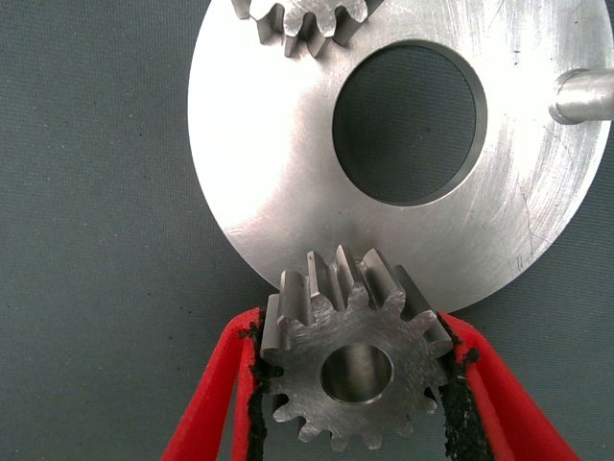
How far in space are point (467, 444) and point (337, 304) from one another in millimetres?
36

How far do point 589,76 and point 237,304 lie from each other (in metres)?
0.131

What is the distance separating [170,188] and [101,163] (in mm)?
22

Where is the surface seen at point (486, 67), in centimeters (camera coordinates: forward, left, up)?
(11.3, -5.3, 5.1)

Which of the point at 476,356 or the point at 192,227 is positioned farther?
the point at 192,227

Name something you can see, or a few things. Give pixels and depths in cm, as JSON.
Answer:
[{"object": "round shiny carrier plate", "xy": [279, 182], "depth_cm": 11.7}, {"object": "planetary gear", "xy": [349, 370], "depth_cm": 8.5}]

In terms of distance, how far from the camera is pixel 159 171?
12.0 centimetres

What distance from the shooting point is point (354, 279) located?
3.08 inches

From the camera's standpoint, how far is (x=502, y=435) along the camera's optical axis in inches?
2.52

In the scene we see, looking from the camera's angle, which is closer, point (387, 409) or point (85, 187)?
point (387, 409)

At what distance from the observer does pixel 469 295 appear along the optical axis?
135 millimetres

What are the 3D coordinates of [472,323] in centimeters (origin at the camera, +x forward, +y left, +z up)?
(14.5, -6.2, -3.5)

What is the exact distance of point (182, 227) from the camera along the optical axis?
0.411 ft

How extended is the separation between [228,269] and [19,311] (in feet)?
0.243

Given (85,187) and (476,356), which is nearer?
(476,356)

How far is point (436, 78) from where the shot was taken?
0.119m

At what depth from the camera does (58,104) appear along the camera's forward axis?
112mm

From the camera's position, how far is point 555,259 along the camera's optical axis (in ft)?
0.464
